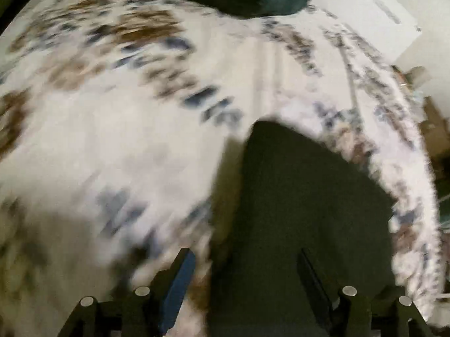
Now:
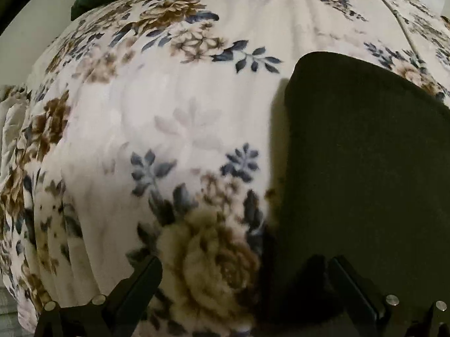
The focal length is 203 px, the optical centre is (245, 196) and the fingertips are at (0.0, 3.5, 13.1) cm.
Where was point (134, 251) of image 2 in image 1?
[108, 289]
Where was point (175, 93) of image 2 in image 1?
[145, 129]
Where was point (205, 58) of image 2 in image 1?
[174, 98]
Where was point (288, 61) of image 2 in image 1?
[247, 118]
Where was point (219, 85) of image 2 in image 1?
[185, 132]
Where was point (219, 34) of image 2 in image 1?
[191, 72]
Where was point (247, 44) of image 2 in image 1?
[215, 93]
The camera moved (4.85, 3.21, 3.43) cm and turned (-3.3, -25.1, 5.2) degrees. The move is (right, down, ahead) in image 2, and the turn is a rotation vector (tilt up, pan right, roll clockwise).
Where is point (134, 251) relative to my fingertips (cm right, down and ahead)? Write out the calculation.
In image 1: (108, 289)
Lens distortion: too large to triangulate
Depth: about 14.8 cm
Right of the camera: about -9.3 cm
Down from the camera: about 4.6 cm
From the fingertips = (right, down, depth) - fingertips = (-9.3, 4.6, 14.8) - (0.0, 3.5, 13.1) = (-9.3, 1.1, 1.7) cm
Between the fingers? no
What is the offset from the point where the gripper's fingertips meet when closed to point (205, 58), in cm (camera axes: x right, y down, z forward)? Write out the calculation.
In image 1: (174, 98)
Lens distortion: large, but it mostly cancels out here
Without the rotation = (174, 98) rotated by (3.3, 25.1, -5.2) degrees = (256, 92)
Disparity in x = 256 - 205 = 51 px
Pixels from centre = 256 - 245 = 11 px
Depth = (focal length * move right - pixels from centre * move ahead) / disparity = (203 * 4.85 - 11 * 3.43) / 51 = (984.55 - 37.73) / 51 = 946.82 / 51 = 18.6 cm
Right of the camera: about -4.5 cm
Down from the camera: about -15.6 cm
From the fingertips = (right, down, depth) - fingertips = (-4.5, -15.6, 18.6) - (0.0, 3.5, 13.1) = (-4.5, -19.1, 5.5) cm
Between the fingers? no
